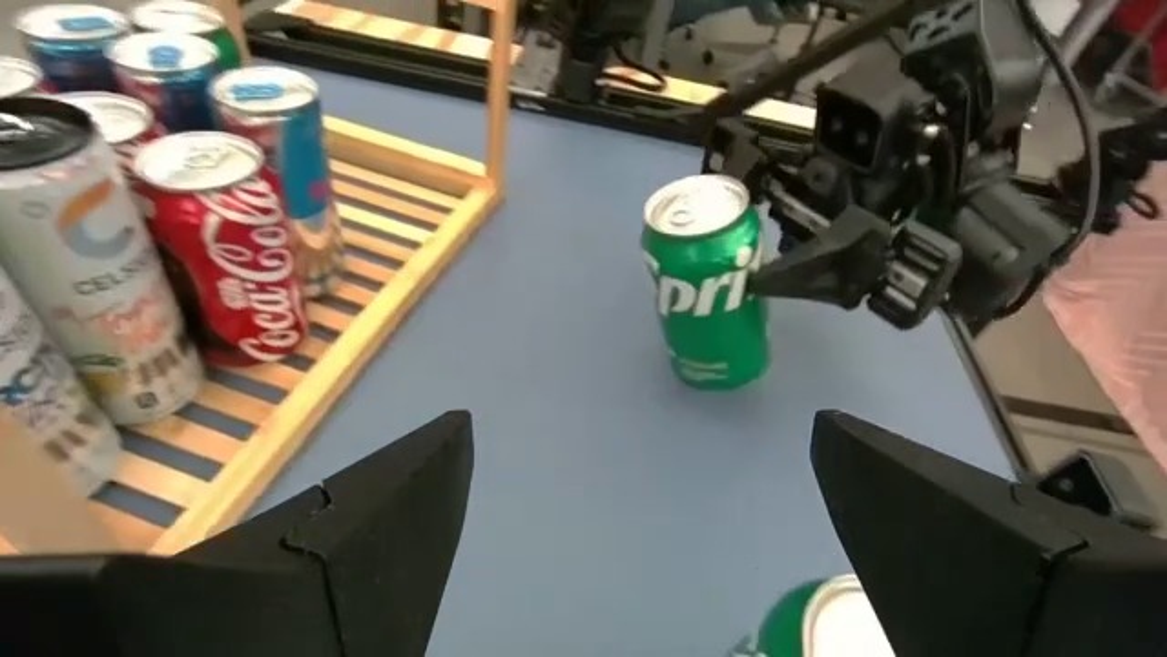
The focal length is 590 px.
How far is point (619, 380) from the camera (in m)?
0.401
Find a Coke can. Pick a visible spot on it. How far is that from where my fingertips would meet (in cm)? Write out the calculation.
Where the fingertips would meet: pixel (643, 436), depth ≈ 11.0 cm
Coke can: pixel (221, 227), depth ≈ 28.5 cm
Ahead = object depth − fingertip depth = 28.5 − 11.0 = 17.5 cm
Right of the fingertips ≈ -18.9 cm
Down from the fingertips ≈ -7.1 cm
Total distance = √(ahead² + right² + down²) = √(17.5² + (-18.9)² + (-7.1)²) = 26.7 cm
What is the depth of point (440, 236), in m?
0.450
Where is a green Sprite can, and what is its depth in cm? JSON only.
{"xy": [702, 225], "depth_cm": 30.7}
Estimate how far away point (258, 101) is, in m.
0.314
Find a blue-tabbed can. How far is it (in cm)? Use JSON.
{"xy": [165, 62], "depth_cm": 31.9}
